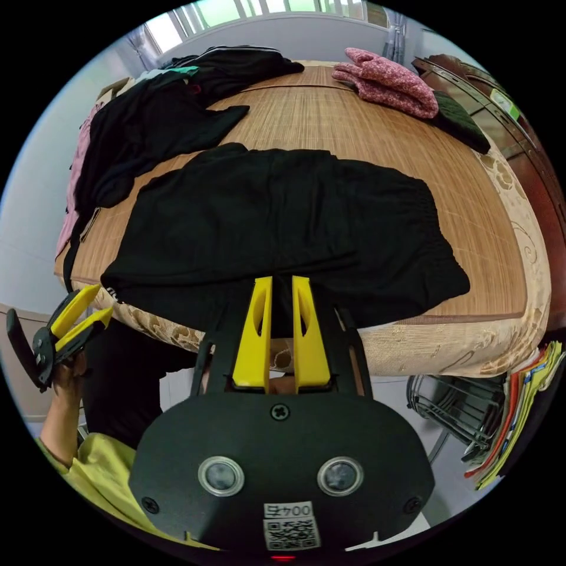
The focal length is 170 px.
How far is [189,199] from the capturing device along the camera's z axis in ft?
0.64

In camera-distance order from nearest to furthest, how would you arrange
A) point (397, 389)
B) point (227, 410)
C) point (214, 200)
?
point (227, 410) < point (214, 200) < point (397, 389)

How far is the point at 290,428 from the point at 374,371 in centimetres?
18.4

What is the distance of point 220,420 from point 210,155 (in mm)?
334

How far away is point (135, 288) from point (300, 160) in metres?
0.28

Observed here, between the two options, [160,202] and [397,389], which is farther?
[397,389]

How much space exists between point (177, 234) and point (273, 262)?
0.14 meters

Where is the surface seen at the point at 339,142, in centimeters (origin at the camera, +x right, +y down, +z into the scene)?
(10.6, -26.3, 22.1)

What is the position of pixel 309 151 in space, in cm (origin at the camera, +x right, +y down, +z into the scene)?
(4.0, -19.0, 18.5)

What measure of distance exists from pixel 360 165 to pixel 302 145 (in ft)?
0.42

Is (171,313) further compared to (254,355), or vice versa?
(171,313)

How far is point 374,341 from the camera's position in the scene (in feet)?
0.52

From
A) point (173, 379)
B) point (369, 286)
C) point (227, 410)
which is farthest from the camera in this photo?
point (173, 379)

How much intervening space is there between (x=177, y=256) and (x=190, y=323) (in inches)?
3.20

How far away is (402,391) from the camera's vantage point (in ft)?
1.94

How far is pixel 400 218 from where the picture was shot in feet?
0.52

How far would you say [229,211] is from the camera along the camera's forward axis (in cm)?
18.1

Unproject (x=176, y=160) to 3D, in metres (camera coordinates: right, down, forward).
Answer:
(-0.248, -0.299, 0.271)

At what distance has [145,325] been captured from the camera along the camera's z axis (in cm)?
22.1

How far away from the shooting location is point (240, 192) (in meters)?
0.19

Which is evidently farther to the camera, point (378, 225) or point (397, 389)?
point (397, 389)

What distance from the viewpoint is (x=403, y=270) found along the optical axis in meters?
0.14

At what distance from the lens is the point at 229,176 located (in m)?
0.20
